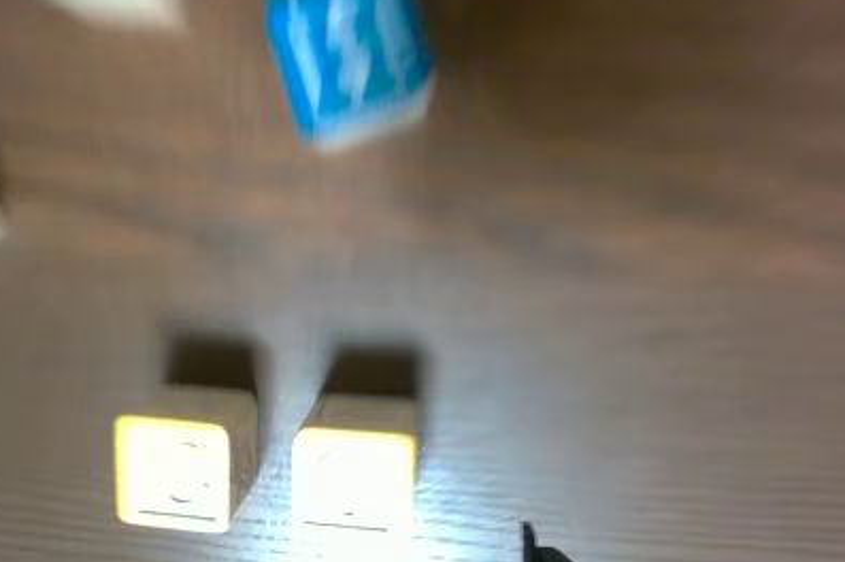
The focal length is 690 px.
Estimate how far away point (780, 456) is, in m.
0.188
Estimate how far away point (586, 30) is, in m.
0.171
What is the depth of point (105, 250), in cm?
20.0
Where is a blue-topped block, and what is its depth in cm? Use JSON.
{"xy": [348, 32], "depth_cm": 15.0}
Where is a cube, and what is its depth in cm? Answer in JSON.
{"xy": [356, 443], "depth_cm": 17.2}
